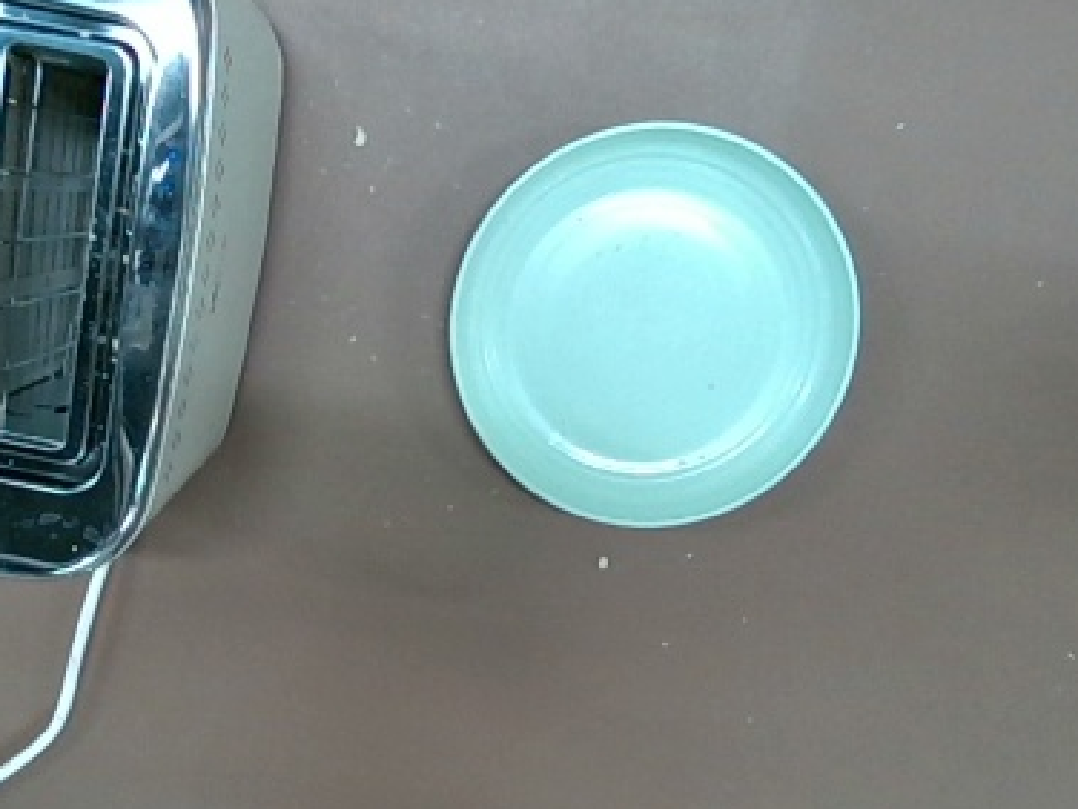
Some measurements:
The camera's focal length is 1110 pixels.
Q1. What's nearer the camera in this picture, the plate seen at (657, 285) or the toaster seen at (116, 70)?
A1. toaster

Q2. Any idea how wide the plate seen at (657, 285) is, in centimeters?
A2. 19.8

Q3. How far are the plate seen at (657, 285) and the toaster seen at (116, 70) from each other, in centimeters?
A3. 29.3

